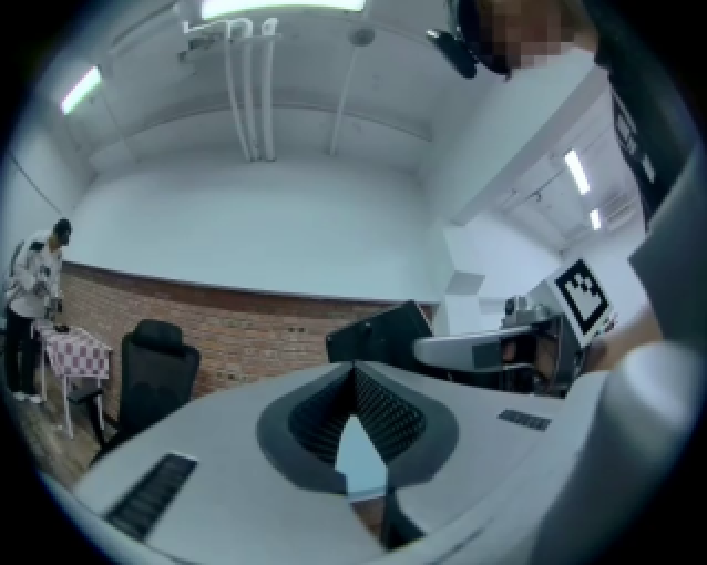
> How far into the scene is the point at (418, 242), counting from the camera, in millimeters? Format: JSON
{"result_mm": 1392}
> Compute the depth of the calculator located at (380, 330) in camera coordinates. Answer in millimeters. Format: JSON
{"result_mm": 170}
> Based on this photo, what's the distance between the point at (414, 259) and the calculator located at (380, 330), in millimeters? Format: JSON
{"result_mm": 1257}
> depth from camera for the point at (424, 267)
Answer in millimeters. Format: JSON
{"result_mm": 1314}
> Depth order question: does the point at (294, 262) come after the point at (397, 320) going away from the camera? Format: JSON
{"result": true}
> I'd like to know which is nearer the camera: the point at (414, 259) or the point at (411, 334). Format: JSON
{"result": "point at (411, 334)"}
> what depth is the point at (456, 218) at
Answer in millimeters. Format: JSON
{"result_mm": 1297}
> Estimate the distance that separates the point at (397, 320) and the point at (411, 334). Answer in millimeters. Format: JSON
{"result_mm": 20}
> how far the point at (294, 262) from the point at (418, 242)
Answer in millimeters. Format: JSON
{"result_mm": 1034}
